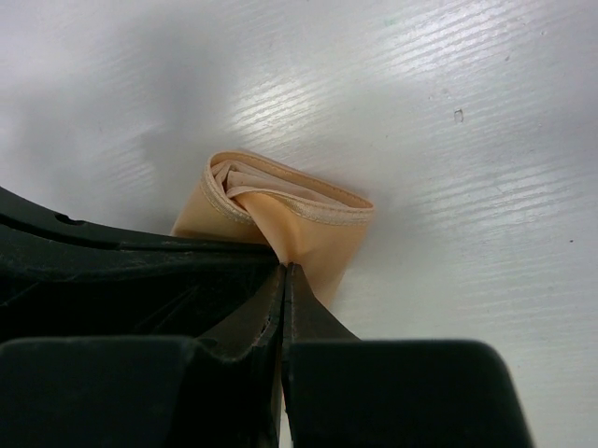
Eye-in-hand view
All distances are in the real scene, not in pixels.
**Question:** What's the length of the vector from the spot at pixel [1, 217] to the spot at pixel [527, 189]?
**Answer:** 18.5 cm or so.

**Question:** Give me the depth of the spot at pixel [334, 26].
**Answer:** Roughly 14.5 cm.

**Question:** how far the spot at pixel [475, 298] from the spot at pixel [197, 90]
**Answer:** Close to 15.7 cm.

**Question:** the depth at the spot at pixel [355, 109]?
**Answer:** Roughly 15.3 cm.

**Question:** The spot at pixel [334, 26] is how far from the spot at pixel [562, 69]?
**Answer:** Roughly 8.6 cm.

